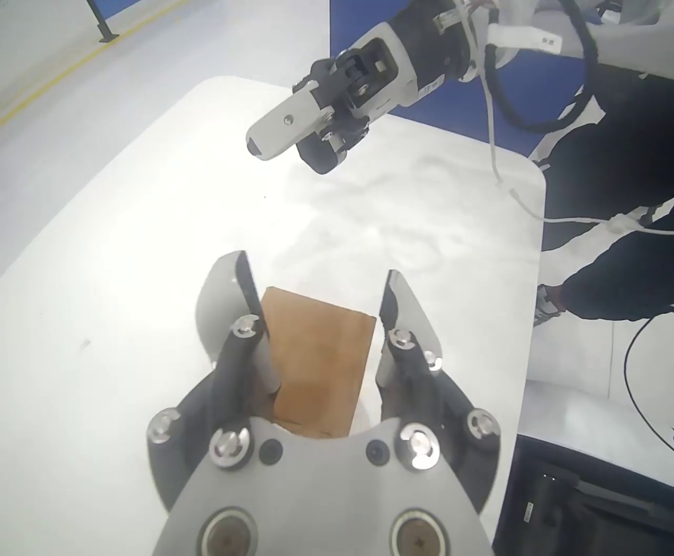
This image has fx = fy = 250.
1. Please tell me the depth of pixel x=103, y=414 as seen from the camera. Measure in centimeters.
Estimated at 22.4cm.
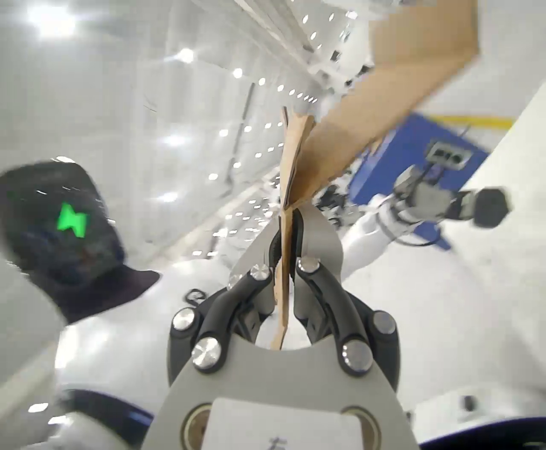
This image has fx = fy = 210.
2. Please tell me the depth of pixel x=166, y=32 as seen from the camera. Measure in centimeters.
Estimated at 305.2cm.
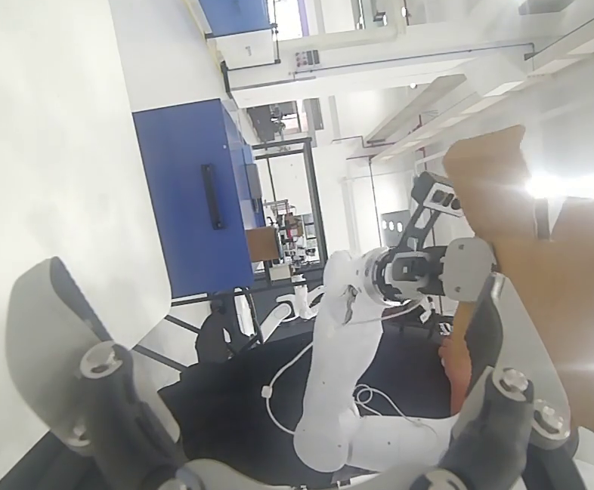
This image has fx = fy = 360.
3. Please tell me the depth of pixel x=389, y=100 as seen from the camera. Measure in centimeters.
Estimated at 748.8cm.
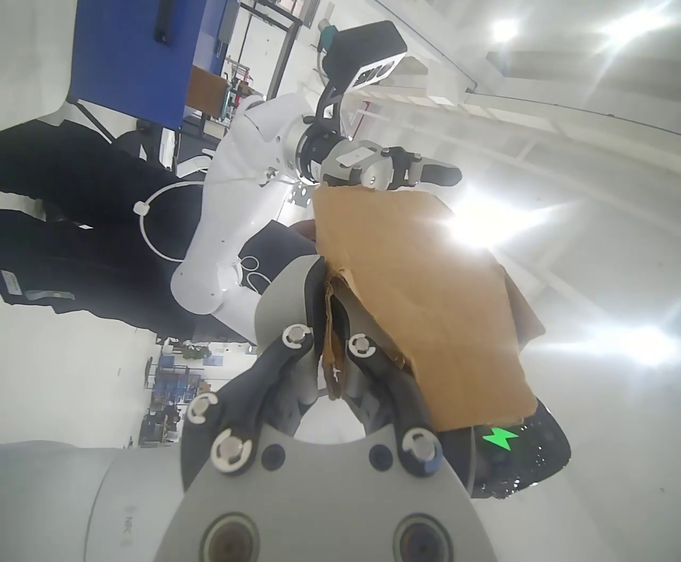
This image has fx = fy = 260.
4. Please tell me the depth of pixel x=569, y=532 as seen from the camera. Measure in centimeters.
Estimated at 226.2cm.
